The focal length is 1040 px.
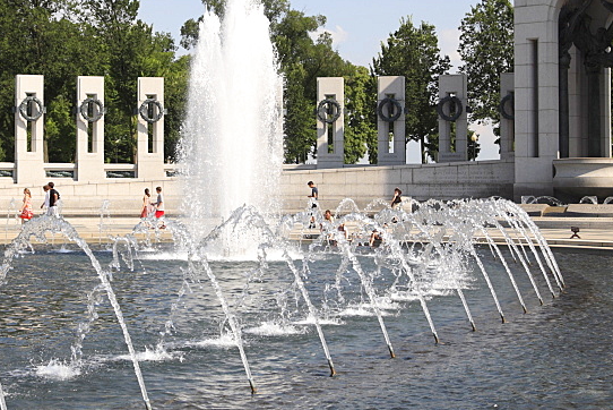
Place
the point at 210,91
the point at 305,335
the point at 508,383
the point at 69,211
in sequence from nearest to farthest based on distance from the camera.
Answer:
1. the point at 508,383
2. the point at 305,335
3. the point at 210,91
4. the point at 69,211

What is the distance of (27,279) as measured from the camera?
1661 cm

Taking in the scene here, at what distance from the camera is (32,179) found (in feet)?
110

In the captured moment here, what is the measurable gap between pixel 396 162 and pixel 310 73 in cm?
3434

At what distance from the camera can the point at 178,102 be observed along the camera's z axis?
180ft

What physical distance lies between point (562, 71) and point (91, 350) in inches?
1061

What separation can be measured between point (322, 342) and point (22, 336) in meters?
3.61

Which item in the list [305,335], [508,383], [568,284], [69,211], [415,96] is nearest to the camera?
[508,383]

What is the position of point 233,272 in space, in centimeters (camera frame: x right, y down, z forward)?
(-124, 114, 1770)

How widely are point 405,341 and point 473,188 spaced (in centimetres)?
2369

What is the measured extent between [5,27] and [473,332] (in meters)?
42.1

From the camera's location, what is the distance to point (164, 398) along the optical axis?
353 inches

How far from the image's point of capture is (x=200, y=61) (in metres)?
25.7

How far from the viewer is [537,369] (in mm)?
10314

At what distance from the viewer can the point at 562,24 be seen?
112ft

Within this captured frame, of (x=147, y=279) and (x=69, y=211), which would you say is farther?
(x=69, y=211)

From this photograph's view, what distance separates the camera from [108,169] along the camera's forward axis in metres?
35.2

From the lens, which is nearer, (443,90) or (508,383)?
(508,383)

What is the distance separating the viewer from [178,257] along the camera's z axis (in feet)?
67.4

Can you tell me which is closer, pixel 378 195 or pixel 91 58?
pixel 378 195

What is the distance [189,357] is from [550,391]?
3535 millimetres

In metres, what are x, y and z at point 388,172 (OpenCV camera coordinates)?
(2.74, -1.09, 35.28)

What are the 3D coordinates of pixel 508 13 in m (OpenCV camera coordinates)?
(9.75, -9.31, 50.99)
